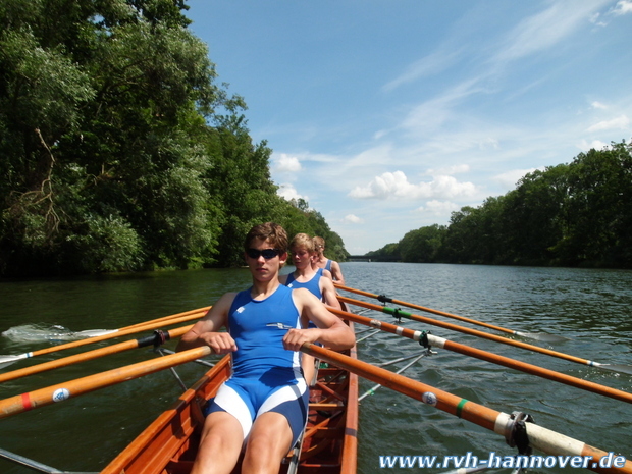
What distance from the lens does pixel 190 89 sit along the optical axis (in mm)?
17891

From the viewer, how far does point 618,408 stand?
525 centimetres

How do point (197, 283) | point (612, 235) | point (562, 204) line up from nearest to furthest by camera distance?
point (197, 283) < point (612, 235) < point (562, 204)

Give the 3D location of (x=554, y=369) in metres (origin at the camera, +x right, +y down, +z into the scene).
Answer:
(4.09, 2.28, 6.81)

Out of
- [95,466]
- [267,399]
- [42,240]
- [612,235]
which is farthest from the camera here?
[612,235]

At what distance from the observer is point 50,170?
1631cm

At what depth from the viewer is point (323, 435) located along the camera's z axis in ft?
11.8

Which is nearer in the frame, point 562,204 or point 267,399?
point 267,399

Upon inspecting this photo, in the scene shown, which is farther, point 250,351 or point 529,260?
point 529,260

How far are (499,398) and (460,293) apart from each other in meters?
15.2

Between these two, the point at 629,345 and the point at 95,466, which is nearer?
the point at 95,466

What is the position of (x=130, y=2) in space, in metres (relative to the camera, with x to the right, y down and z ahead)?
(-9.01, -11.41, 19.30)

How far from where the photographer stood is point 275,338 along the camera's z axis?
297 centimetres

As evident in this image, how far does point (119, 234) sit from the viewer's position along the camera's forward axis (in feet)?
57.2

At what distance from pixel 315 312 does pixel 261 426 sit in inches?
37.5

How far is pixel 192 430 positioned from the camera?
3381 millimetres

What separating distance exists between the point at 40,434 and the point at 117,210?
16.2m

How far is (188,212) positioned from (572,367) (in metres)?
18.1

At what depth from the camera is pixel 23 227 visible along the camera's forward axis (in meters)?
16.0

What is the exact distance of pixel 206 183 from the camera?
36.0 metres

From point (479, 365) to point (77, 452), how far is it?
20.3ft

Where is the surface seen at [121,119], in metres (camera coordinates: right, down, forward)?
(-9.74, -5.88, 19.89)

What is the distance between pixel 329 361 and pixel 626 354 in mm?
8090
